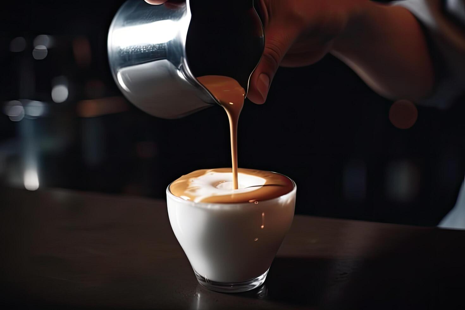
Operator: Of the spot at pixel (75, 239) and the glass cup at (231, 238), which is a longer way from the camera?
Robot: Between the glass cup at (231, 238) and the spot at pixel (75, 239), the one that lies farther from the camera is the spot at pixel (75, 239).
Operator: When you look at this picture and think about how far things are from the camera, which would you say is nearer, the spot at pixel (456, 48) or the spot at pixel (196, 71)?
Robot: Between the spot at pixel (456, 48) and the spot at pixel (196, 71), the one more in the foreground is the spot at pixel (196, 71).
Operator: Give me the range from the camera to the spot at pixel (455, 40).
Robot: The spot at pixel (455, 40) appears at a camera distance of 25.0 in.
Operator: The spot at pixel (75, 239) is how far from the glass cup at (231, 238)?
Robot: Going straight from the glass cup at (231, 238) to the spot at pixel (75, 239) covers 6.1 in.
